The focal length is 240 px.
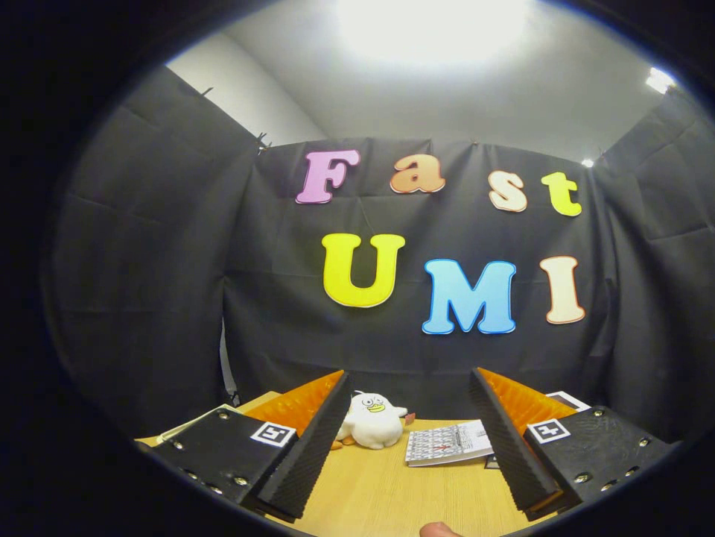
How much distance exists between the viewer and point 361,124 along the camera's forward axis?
2.456 metres

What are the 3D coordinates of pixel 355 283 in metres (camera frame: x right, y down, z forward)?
(-0.008, 0.063, 0.934)

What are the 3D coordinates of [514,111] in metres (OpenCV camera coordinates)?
(1.381, -1.817, 1.526)

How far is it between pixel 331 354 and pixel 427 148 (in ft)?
3.746

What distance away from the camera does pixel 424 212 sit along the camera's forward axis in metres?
0.929

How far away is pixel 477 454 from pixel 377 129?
3190 millimetres

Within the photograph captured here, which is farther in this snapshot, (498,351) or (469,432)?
(498,351)

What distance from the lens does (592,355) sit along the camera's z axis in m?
0.557

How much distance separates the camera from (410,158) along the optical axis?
1.026 m

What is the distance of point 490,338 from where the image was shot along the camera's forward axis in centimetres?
74.8

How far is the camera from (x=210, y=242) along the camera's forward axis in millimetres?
969

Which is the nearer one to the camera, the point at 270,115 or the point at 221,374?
the point at 221,374

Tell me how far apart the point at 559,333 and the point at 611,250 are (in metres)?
0.479

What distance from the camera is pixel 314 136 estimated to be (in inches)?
100.60

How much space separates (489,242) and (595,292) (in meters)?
0.532

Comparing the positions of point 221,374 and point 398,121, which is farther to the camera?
point 398,121

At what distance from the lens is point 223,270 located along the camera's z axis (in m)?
1.060

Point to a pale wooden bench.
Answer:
(380, 495)

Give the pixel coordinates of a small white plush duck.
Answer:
(372, 420)
